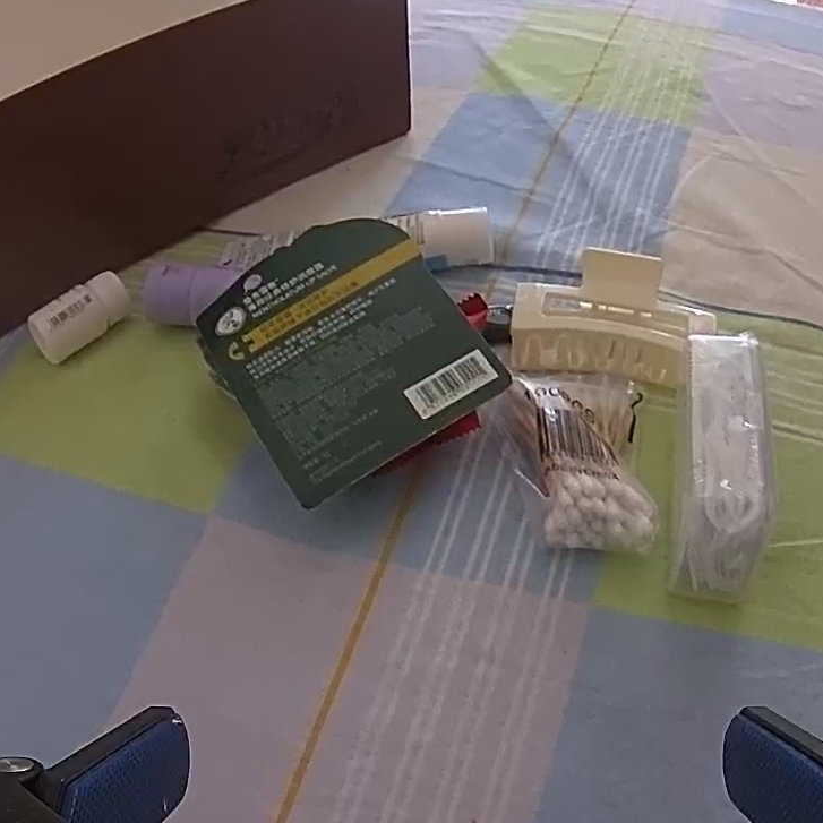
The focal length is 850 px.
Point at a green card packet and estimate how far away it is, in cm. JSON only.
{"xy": [348, 371], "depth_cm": 30.9}
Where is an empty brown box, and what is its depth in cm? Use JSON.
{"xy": [111, 179], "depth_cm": 37.3}
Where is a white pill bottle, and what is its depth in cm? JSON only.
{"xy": [76, 315], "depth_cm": 36.3}
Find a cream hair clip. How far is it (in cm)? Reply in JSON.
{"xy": [608, 323], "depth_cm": 33.8}
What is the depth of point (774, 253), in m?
0.407
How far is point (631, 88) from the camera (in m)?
0.511
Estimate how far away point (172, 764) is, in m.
0.123
